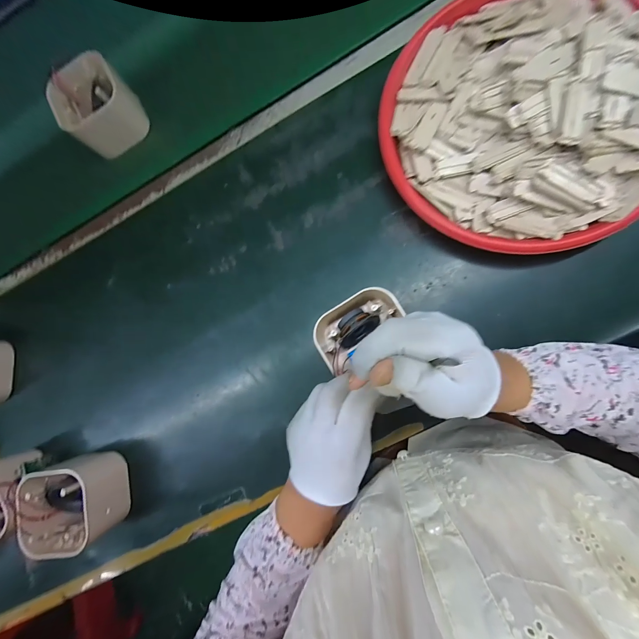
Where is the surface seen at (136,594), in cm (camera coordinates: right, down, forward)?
(-67.4, 101.6, 105.5)

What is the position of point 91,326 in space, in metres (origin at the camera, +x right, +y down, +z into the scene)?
(-0.309, 0.009, 0.396)

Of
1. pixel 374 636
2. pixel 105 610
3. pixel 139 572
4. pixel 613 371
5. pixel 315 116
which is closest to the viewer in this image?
pixel 374 636

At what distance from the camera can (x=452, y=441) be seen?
14.17 inches

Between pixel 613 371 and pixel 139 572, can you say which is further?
pixel 139 572

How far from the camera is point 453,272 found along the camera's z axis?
32.4 centimetres

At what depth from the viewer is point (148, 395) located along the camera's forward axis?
0.376m

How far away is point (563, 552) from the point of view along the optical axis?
148 mm

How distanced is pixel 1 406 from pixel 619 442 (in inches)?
28.47

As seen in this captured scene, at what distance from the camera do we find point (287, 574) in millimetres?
274

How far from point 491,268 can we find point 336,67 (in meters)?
0.315

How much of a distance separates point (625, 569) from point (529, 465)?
67 millimetres

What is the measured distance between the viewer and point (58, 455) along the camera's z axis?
0.373 metres

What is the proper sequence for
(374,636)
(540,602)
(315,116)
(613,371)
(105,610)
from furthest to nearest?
(105,610)
(315,116)
(613,371)
(374,636)
(540,602)

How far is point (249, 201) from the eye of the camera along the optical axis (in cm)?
37.0

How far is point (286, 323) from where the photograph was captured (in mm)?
347

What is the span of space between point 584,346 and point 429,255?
0.167m

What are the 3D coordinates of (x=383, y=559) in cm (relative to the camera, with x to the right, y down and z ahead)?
(4.5, 16.8, 19.9)

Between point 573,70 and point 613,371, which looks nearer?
point 613,371

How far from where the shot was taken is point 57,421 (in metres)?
0.386

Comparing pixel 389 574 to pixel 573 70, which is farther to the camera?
pixel 573 70

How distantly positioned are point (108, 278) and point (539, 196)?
1.691 ft

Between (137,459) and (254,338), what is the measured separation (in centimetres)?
22.1
